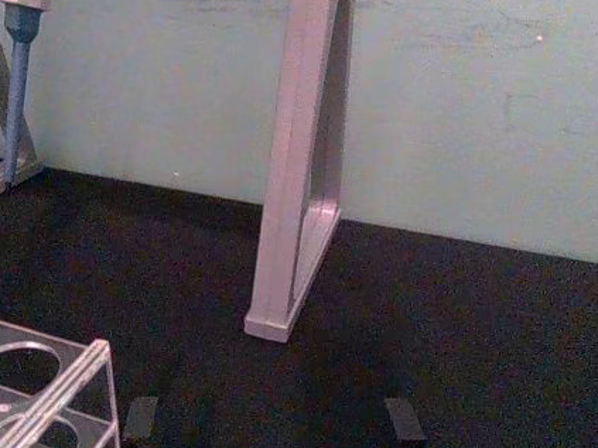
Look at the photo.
If I'm looking through this camera, how far away is the point at (40, 95)?
=> 489 mm
If I'm looking through this camera, how far away is the point at (37, 20)?
=> 297 mm
If I'm looking through this camera, how far away is the point at (516, 248)?
=> 448 mm
If I'm looking through this camera, how far away is the point at (110, 215)?
=> 433 mm
If I'm looking through this camera, how far away is the point at (232, 277)?
=> 370 mm
If I'm looking through this camera, how far away is the point at (396, 219)?
=> 460 mm
Where along the depth axis is the point at (62, 71), counting from the camera?
=> 475 mm
